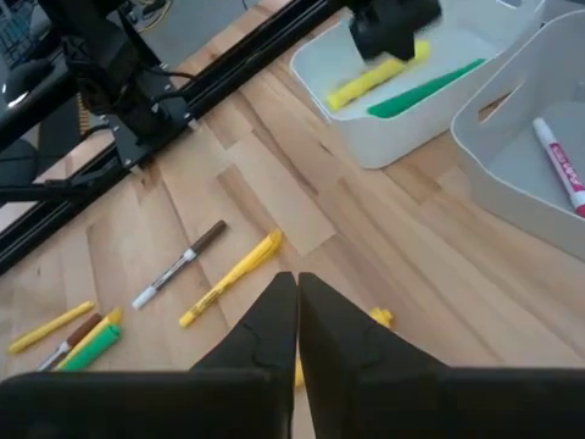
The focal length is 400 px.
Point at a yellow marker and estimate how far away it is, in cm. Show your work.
Position in the image: (266, 249)
Endpoints: (181, 326), (281, 234)
Span in pixels = sqrt((281 - 181)**2 + (326 - 234)**2) = 136 px
Physical span ~ 13.5 cm
Depth = focal length * physical span / span in pixels = 400 * 13.5 / 136 = 39.7 cm
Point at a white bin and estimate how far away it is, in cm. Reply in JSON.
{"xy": [485, 28], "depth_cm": 39.6}
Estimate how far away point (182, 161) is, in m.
0.546
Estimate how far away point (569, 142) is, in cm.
31.0
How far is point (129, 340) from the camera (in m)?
0.417
